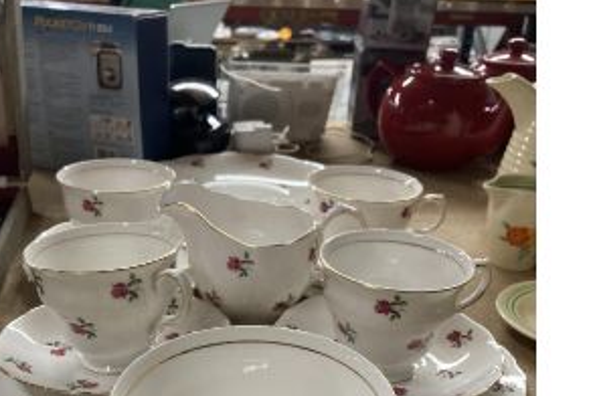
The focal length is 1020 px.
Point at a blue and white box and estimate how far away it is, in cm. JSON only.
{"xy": [96, 81], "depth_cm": 87.7}
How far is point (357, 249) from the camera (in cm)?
65.0
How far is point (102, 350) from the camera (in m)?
0.61
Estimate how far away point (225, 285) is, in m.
0.64
